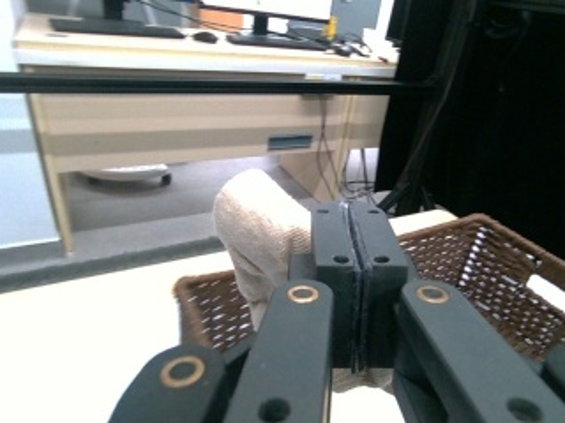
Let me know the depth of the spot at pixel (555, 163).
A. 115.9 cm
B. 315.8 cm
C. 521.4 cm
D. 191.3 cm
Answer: A.
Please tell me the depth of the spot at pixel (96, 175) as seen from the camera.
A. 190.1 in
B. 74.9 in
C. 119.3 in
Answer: B.
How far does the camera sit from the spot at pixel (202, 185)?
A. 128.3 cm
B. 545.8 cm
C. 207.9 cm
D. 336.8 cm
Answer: C.
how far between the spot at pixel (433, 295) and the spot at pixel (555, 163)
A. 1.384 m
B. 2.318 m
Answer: A.
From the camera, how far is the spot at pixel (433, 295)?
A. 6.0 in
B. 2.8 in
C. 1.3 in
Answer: B.
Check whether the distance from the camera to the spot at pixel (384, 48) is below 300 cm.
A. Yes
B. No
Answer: A.
